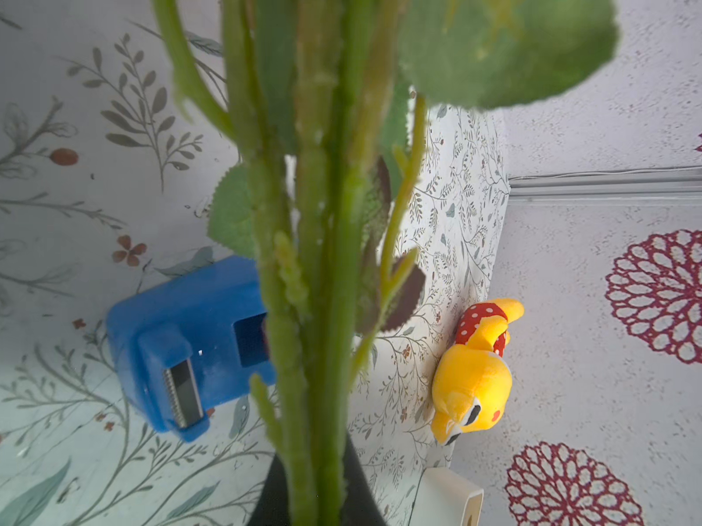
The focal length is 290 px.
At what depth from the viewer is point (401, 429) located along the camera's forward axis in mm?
345

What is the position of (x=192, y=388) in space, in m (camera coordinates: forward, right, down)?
(0.104, -0.059, 0.043)

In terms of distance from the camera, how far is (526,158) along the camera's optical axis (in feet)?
1.941

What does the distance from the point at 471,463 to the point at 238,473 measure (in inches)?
21.75

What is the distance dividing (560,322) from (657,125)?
0.310m

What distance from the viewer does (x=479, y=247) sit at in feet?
1.672

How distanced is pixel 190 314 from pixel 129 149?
6.6cm

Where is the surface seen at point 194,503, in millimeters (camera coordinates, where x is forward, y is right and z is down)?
(145, -81, 117)

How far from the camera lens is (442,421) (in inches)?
14.97

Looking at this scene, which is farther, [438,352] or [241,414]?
[438,352]

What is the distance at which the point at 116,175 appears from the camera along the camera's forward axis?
0.345 feet

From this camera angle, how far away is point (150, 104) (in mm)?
112

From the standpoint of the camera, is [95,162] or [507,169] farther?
[507,169]

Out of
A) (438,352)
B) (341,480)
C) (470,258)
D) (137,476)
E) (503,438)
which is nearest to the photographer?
(341,480)

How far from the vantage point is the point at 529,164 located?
604 mm

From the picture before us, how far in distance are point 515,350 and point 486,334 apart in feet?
0.788

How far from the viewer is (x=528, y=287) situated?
61.2 centimetres
